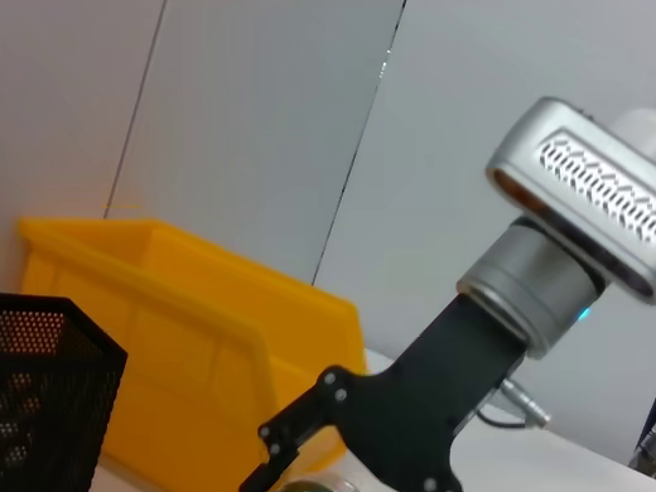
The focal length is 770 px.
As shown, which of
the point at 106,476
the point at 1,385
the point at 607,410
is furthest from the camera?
the point at 607,410

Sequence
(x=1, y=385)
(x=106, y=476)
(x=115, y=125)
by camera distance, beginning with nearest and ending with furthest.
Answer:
1. (x=1, y=385)
2. (x=106, y=476)
3. (x=115, y=125)

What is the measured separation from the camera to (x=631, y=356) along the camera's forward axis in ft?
2.703

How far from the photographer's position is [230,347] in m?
0.443

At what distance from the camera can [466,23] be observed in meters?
0.858

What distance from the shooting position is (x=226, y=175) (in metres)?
0.684

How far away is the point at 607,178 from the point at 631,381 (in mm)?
571

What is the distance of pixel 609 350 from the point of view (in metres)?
0.831

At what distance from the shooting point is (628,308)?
2.698 ft

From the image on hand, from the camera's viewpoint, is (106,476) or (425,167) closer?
(106,476)

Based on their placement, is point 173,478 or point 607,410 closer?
point 173,478

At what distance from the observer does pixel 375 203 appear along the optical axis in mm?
905

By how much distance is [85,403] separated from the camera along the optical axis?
1.145ft

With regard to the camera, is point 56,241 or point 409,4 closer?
point 56,241

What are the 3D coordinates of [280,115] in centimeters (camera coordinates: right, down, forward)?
(-4.5, -12.4, 72.7)

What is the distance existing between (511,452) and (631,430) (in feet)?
0.623

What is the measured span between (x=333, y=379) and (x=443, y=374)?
0.165 feet

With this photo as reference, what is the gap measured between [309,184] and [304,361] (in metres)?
0.301

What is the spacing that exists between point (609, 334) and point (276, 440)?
0.572 m

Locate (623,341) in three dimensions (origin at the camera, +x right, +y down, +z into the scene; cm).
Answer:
(31.5, 10.2, 82.5)

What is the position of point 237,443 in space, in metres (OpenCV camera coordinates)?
(-0.052, 0.114, 0.449)

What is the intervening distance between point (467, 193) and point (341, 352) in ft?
1.190

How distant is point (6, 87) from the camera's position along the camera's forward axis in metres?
0.443
